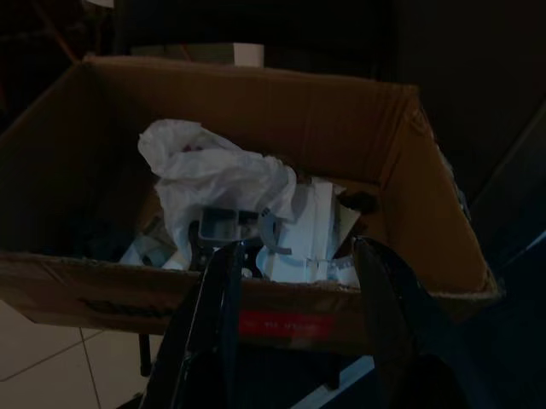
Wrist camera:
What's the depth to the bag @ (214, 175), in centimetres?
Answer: 40 cm
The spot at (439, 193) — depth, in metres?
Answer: 0.37 m
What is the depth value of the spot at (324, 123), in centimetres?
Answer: 50 cm
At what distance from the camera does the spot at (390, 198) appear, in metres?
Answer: 0.51 m
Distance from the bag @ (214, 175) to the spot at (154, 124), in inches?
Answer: 5 in
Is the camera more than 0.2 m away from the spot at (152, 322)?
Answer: Yes
